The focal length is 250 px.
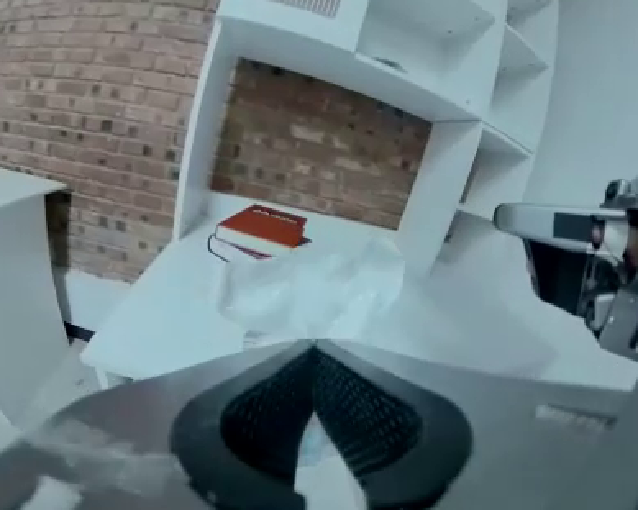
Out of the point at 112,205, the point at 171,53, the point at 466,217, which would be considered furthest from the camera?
the point at 466,217

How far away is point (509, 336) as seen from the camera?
55.9cm

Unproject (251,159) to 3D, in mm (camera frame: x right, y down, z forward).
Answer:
(-224, -314, 761)

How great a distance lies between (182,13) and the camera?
0.492m

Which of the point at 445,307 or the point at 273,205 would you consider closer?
the point at 445,307

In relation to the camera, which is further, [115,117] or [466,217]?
[466,217]

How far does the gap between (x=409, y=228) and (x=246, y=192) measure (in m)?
0.583

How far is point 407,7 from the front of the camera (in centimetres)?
51.1

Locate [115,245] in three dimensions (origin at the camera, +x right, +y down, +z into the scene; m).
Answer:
(-0.783, -0.012, 0.790)

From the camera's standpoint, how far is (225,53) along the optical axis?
43.9cm

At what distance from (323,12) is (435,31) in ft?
1.691

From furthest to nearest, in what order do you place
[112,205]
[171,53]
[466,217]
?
[466,217], [112,205], [171,53]

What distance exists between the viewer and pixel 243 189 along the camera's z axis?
0.800 m

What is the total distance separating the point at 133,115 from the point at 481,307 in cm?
125.3

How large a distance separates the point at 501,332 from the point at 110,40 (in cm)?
147.4

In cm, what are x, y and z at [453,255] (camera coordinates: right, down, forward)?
(55.9, 1.2, 97.6)

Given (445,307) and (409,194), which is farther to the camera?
(409,194)

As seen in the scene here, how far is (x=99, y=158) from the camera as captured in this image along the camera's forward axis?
63.7cm

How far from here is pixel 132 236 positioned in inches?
31.15

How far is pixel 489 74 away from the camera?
1.640 feet

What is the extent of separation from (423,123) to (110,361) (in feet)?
3.518

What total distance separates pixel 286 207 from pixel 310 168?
163mm

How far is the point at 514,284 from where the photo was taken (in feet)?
2.370
